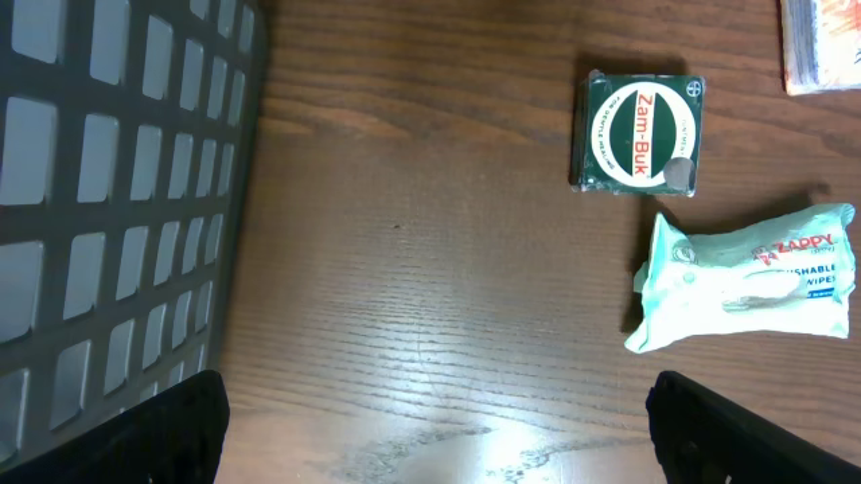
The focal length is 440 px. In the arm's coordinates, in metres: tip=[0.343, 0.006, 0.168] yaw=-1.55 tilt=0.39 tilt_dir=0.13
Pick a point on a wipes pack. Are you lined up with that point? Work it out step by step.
Wipes pack: pixel (760, 277)
Going straight down, the gripper lands at: (444, 277)
Offset right in the image ~ 0.165 m
Offset up in the image ~ 0.009 m
Image right, in the arm's axes = (cos(yaw), sin(yaw)) = (cos(-1.55), sin(-1.55)) = (0.021, -1.000)
Image up, in the arm's axes = (-sin(yaw), cos(yaw)) = (1.000, 0.021)
Move = offset right * image right + offset up * image up = 0.165 * (0.021, -1.000) + 0.009 * (1.000, 0.021) = (0.012, -0.165) m
New position = tip + move = (0.343, 0.006) + (0.012, -0.165) = (0.355, -0.159) m
Distance to move = sqrt(0.012**2 + (-0.165)**2) = 0.165 m
Lined up (within 0.02 m)? 0.165 >= 0.02, so no
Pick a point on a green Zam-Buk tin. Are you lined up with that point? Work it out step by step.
Green Zam-Buk tin: pixel (638, 123)
Going straight down, the gripper lands at: (444, 277)
Offset right in the image ~ 0.103 m
Offset up in the image ~ 0.089 m
Image right, in the arm's axes = (cos(yaw), sin(yaw)) = (cos(-1.55), sin(-1.55)) = (0.021, -1.000)
Image up, in the arm's axes = (-sin(yaw), cos(yaw)) = (1.000, 0.021)
Move = offset right * image right + offset up * image up = 0.103 * (0.021, -1.000) + 0.089 * (1.000, 0.021) = (0.091, -0.101) m
New position = tip + move = (0.343, 0.006) + (0.091, -0.101) = (0.434, -0.095) m
Distance to move = sqrt(0.091**2 + (-0.101)**2) = 0.136 m
Lined up (within 0.02 m)? 0.136 >= 0.02, so no
